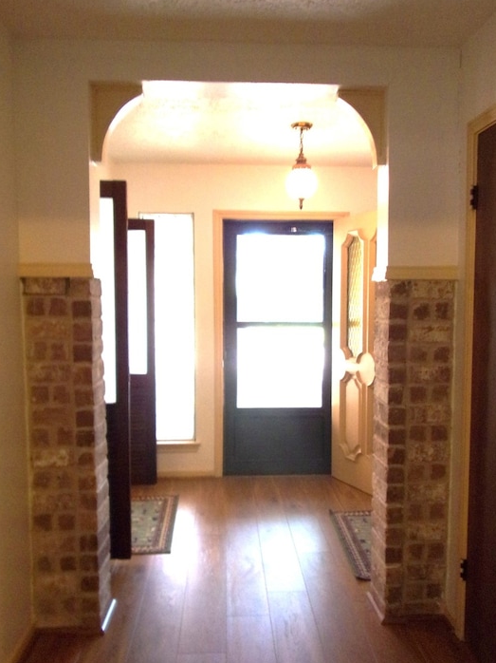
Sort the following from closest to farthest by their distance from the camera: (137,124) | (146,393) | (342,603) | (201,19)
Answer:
(201,19)
(342,603)
(137,124)
(146,393)

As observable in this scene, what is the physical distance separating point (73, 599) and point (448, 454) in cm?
178

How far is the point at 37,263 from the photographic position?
2.43m

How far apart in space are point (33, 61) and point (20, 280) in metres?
0.90

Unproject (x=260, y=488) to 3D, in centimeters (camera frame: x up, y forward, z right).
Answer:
(-122, 438, 10)

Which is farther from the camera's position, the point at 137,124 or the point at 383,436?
the point at 137,124

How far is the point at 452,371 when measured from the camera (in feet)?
8.10

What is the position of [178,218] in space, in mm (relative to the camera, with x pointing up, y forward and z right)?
(895, 4585, -550)

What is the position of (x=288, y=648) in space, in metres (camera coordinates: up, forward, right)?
(-1.33, 2.36, 0.17)

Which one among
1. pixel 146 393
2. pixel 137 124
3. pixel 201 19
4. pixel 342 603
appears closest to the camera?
pixel 201 19

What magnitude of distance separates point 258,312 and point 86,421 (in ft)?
7.93

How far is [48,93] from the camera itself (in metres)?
2.41

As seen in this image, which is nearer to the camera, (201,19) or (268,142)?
(201,19)

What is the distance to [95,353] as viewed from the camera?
2.48 metres

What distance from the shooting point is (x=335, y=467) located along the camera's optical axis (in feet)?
15.2

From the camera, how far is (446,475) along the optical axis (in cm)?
250

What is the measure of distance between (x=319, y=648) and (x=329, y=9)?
8.28 ft

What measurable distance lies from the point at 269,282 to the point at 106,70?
2.48 metres

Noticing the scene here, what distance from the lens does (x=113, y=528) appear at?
295 centimetres

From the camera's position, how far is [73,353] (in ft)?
8.03

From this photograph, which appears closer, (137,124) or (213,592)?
(213,592)

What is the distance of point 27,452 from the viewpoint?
246 cm

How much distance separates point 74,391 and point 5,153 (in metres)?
1.00
